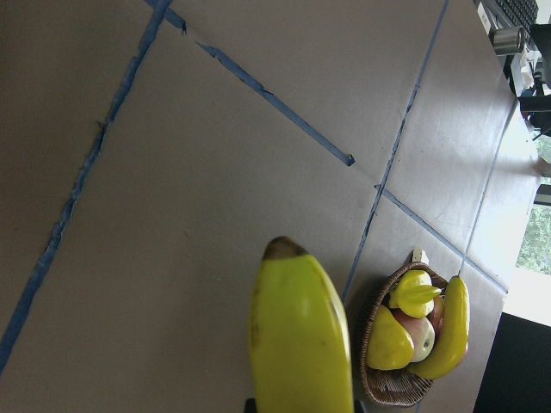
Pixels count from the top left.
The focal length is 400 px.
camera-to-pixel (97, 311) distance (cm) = 33
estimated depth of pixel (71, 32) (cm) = 28
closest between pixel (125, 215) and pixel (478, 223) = pixel (125, 215)
